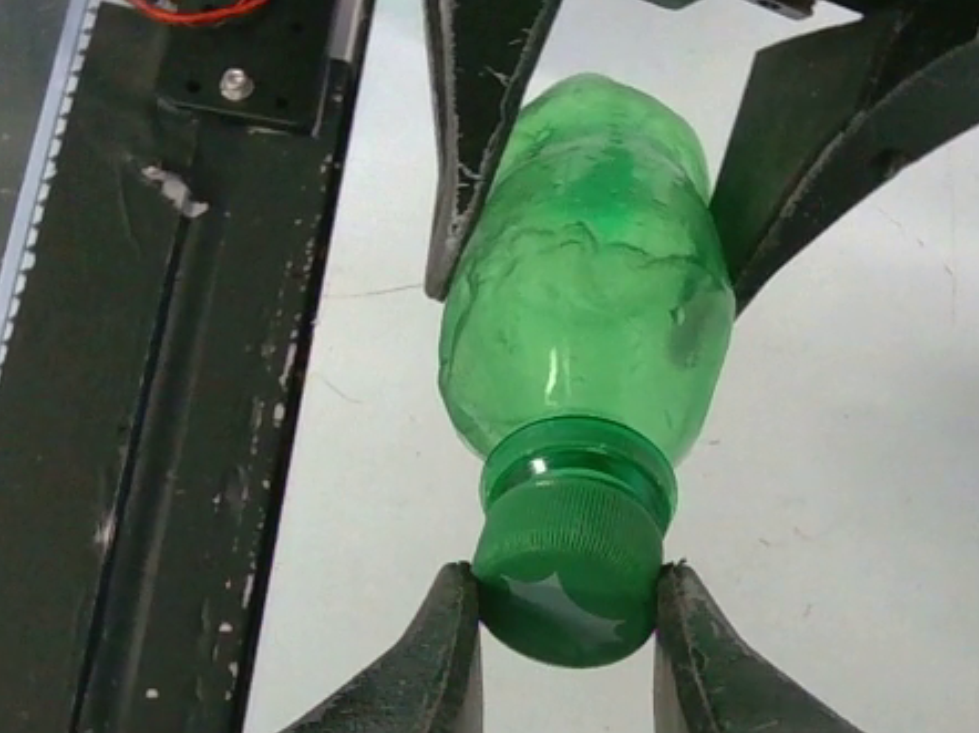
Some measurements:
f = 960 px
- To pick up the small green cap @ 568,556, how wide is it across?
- Best guess: 26 millimetres.
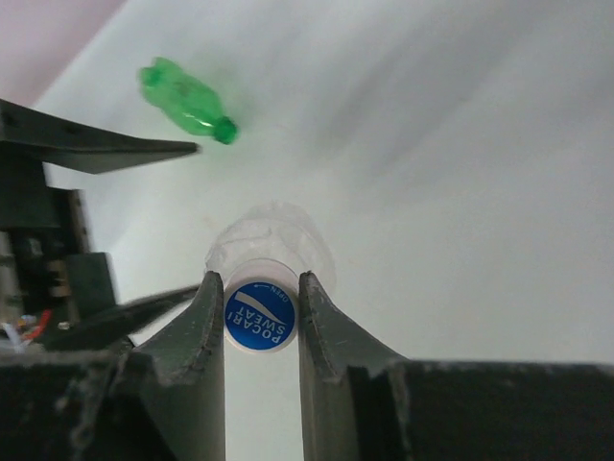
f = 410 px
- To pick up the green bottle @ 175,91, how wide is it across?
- Best guess: 56 millimetres.
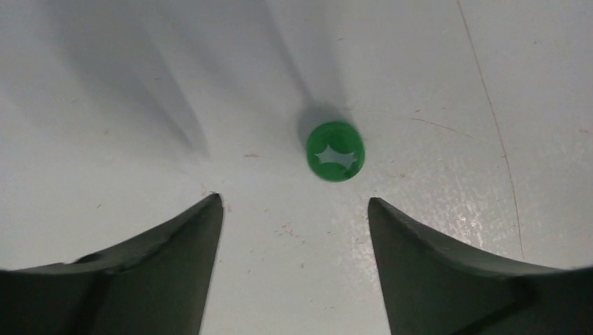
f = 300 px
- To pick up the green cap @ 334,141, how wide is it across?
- Best guess: 29 millimetres.
